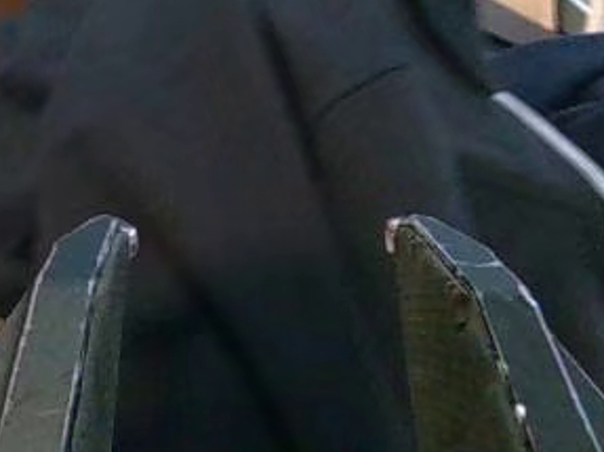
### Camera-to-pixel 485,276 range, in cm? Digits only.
9.5

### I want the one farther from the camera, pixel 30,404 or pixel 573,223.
pixel 573,223

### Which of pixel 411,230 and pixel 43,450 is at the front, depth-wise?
pixel 43,450

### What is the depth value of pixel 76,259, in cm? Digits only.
9.5

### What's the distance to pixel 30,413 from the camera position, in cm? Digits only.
7.4

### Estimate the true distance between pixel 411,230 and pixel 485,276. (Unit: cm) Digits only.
1.8

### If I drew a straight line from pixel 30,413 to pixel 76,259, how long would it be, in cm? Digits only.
2.4

